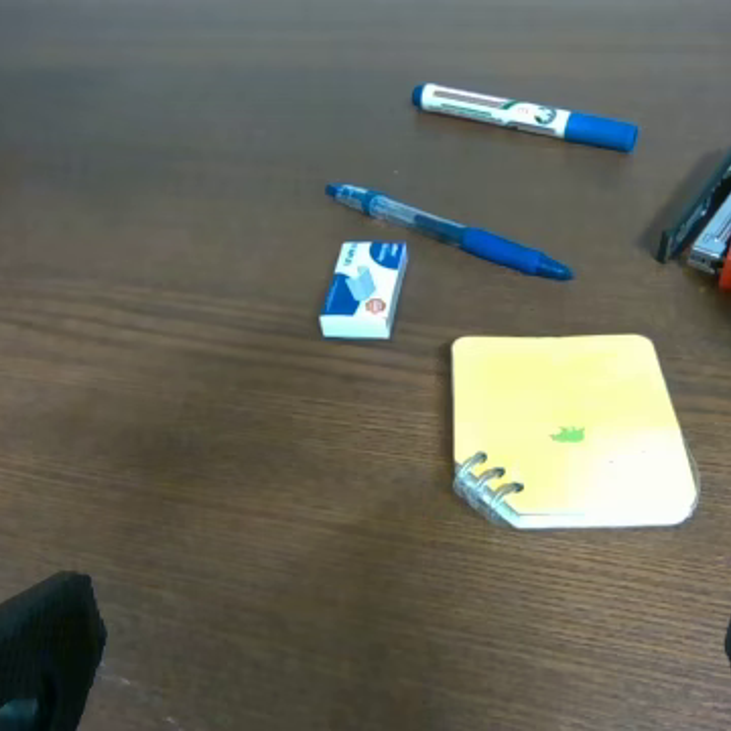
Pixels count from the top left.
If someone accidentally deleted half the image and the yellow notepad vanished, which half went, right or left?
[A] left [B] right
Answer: [B]
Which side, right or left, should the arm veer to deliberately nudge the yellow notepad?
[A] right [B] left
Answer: [A]
